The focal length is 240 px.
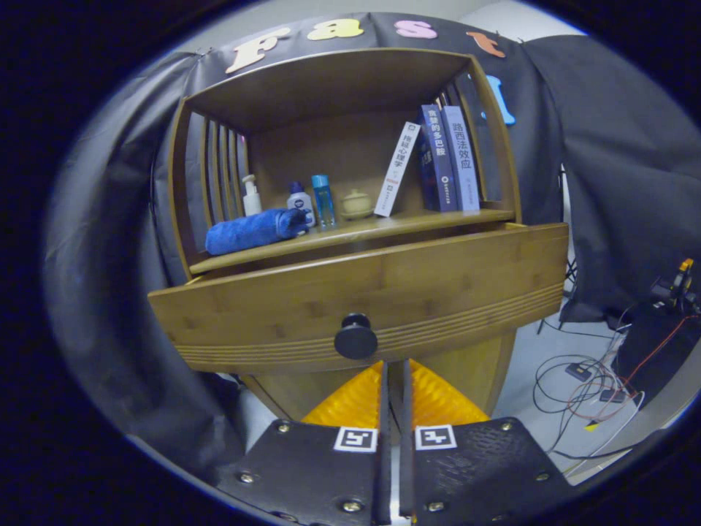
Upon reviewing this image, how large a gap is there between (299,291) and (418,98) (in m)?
0.632

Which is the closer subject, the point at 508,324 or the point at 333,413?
the point at 333,413

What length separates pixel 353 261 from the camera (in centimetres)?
21.1

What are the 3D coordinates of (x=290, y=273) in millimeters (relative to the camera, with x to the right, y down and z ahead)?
(-55, 11, 215)

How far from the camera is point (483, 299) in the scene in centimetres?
22.0

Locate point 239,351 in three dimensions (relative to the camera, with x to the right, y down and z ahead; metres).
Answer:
(-0.137, 0.116, 0.245)

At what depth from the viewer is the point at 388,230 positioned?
1.019 feet

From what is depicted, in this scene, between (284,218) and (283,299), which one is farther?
(284,218)

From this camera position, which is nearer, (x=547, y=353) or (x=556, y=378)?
(x=556, y=378)

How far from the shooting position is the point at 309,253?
1.070 ft

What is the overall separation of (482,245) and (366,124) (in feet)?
1.910

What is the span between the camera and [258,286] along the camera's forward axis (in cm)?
21.9

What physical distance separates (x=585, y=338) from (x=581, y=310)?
21.2 centimetres

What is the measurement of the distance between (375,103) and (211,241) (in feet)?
1.827

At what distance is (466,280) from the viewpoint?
0.703ft

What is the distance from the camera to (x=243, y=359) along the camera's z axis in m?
0.248

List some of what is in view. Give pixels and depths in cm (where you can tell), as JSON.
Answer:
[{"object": "wooden cabinet", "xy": [334, 146], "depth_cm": 59.9}, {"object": "round dark knob", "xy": [355, 336], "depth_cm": 19.5}, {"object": "clear blue bottle", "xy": [322, 201]}, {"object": "small lidded jar", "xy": [356, 204], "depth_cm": 55.0}, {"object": "white pump bottle", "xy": [251, 197], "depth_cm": 53.9}, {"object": "wide wooden drawer", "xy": [364, 292], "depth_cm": 21.9}]

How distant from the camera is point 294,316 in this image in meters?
0.227
